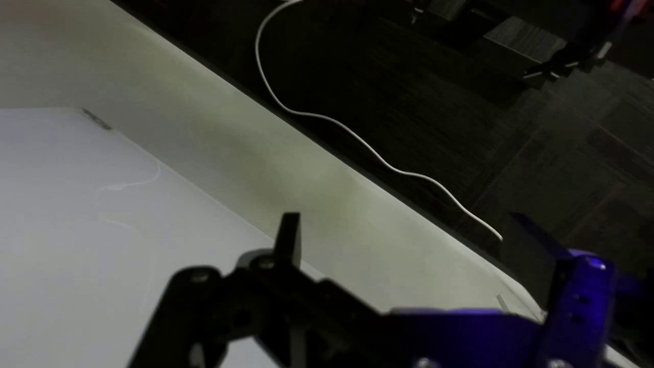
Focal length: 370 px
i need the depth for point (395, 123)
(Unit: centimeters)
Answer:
roughly 131.0 centimeters
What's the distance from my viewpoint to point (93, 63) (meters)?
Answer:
roughly 0.678 meters
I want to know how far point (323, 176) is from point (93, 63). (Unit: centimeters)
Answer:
roughly 53.8 centimeters
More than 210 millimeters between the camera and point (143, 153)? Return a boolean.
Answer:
true
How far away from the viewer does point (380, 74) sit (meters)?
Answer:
roughly 1.280 meters
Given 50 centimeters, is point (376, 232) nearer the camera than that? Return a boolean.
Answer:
false
